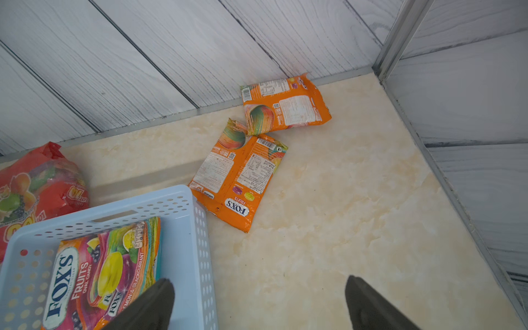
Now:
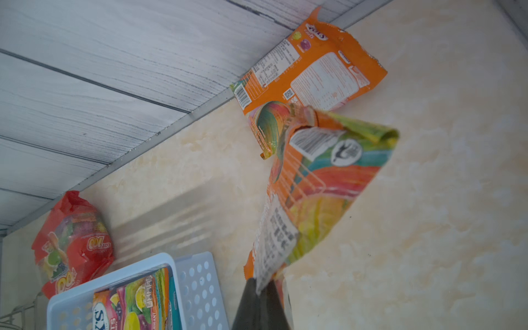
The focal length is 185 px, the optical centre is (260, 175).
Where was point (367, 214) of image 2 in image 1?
[322, 188]
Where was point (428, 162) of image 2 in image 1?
[355, 162]
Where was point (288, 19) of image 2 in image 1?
[287, 69]
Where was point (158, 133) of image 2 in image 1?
[164, 116]
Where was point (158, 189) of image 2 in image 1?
[156, 159]
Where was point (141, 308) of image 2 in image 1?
[128, 249]
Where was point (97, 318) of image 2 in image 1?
[62, 264]
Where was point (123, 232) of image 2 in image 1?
[106, 191]
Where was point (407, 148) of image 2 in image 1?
[345, 154]
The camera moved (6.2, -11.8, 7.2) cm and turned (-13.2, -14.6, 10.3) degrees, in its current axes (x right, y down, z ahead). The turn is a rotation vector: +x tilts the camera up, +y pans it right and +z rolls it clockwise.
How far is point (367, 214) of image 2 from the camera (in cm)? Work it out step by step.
Match in image 1: (322, 188)
Lens distortion: small
Corrected for the turn = (322, 188) rotated by (13.2, 14.6, -10.3) degrees = (380, 126)
Parallax in y = 126 - 214 = -88 px
Pixels from centre = 126 - 175 = -49 px
Depth = (focal length * move down - pixels from centre * move ahead) / parallax = (185 * (-11.8) - (-49) * 7.2) / (-88) = (-2183 - (-352.8)) / (-88) = -1830.2 / (-88) = 20.8 cm
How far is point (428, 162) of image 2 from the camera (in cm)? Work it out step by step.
Match in image 1: (355, 162)
Lens distortion: small
Corrected for the turn = (355, 162) rotated by (13.2, 14.6, -10.3) degrees = (425, 84)
Parallax in y = 84 - 162 = -78 px
Pixels from centre = 84 - 175 = -91 px
Depth = (focal length * move down - pixels from centre * move ahead) / parallax = (185 * (-11.8) - (-91) * 7.2) / (-78) = (-2183 - (-655.2)) / (-78) = -1527.8 / (-78) = 19.6 cm
